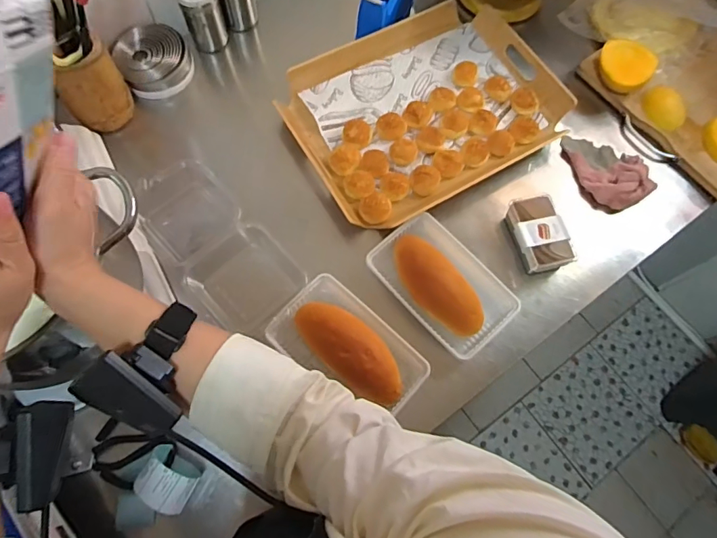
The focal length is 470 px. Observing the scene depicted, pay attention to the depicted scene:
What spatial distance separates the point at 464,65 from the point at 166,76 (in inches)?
19.93

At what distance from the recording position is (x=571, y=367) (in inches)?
56.20

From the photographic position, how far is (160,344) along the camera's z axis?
347 millimetres

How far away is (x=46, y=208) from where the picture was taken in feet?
1.048

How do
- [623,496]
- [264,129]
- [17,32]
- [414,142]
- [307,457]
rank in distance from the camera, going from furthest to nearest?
[623,496], [264,129], [414,142], [307,457], [17,32]

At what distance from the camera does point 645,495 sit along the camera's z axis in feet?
4.276

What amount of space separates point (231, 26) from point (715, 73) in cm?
86.8

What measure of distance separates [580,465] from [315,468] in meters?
1.276

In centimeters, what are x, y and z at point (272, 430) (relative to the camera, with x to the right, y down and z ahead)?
(-6.4, 12.0, 34.8)

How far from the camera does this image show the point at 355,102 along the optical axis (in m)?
0.804

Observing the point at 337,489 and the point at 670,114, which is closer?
the point at 337,489

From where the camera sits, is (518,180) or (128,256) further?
(518,180)

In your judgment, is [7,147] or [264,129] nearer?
[7,147]

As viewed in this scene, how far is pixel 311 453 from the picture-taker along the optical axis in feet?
1.062

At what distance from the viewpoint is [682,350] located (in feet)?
4.753

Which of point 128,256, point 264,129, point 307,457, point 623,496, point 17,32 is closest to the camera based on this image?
point 17,32

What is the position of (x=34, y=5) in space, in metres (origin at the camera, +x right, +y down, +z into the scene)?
(-0.181, -0.147, 0.263)

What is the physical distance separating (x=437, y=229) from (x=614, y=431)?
104.9 centimetres

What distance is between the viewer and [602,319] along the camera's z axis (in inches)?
59.47

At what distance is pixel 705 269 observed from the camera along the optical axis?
1310 mm

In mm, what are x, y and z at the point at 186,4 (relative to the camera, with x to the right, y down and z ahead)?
(-273, -420, 750)

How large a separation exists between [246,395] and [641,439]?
1.412 meters

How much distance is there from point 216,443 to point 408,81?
0.688 m
